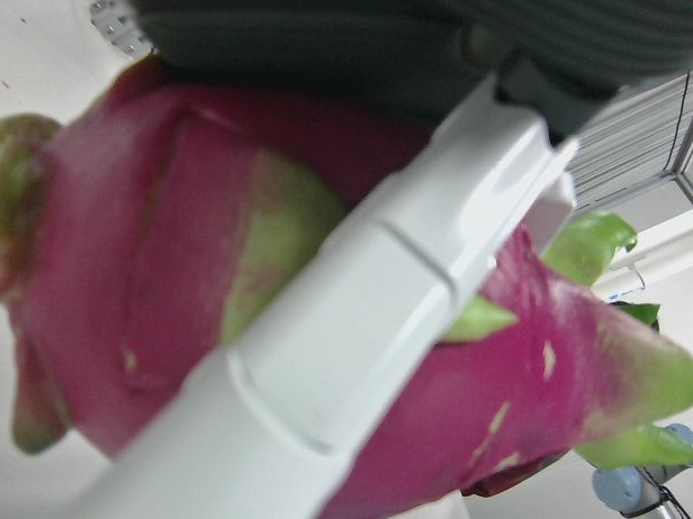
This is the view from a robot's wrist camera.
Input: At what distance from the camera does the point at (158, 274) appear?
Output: About 3.4 in.
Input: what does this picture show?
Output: a close-up of pink dragon fruit with green-tipped scales behind a white gripper part, with a bright white room in the background.
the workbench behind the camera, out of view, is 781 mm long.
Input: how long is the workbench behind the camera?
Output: it's 781 mm long.
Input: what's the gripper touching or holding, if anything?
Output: it looks like it's up against a pink dragon fruit.
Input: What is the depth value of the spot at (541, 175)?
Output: About 3.2 in.
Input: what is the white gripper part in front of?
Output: it's in front of the pink dragon fruit.
